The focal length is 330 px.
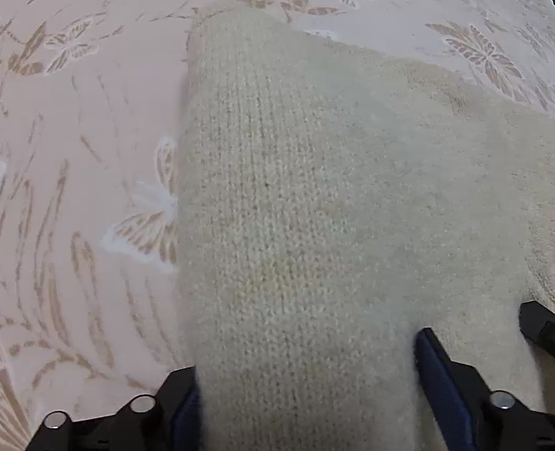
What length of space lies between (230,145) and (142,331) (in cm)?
9.5

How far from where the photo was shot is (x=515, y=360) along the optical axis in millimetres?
150

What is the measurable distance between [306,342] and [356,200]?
6.0cm

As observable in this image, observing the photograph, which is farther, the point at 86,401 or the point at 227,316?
the point at 86,401

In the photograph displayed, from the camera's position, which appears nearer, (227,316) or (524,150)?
(227,316)

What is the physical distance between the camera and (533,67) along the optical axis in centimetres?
34.1

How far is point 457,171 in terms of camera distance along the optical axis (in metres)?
0.205

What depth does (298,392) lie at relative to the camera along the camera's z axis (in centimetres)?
9.3

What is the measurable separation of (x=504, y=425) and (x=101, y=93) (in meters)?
0.265

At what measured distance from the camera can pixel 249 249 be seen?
0.112 meters

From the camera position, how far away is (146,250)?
0.524 ft

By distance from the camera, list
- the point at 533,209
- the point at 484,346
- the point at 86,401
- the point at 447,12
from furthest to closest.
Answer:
the point at 447,12
the point at 533,209
the point at 484,346
the point at 86,401

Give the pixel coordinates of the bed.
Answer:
(27, 170)

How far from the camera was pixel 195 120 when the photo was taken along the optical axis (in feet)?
0.467

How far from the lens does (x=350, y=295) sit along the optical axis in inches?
4.28

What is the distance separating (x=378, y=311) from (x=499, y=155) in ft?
0.696

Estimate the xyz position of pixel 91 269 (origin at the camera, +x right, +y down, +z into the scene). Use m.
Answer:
(-0.097, 0.021, 0.151)

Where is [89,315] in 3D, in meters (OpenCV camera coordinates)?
(-0.096, 0.042, 0.142)
